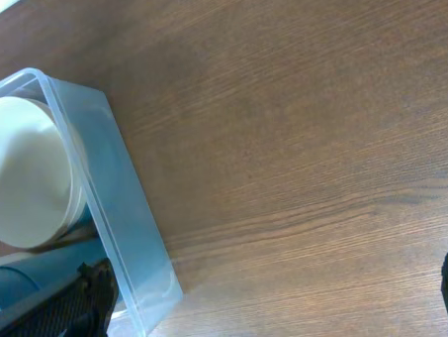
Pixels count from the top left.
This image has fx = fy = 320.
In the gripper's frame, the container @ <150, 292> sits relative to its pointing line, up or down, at eight inches down.
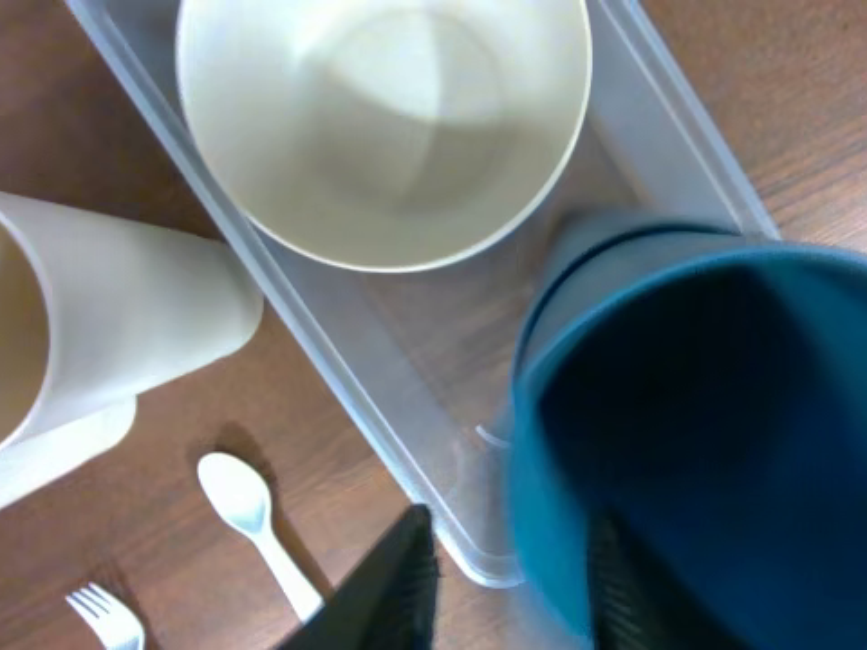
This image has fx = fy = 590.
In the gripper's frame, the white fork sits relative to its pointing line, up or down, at nine inches down.
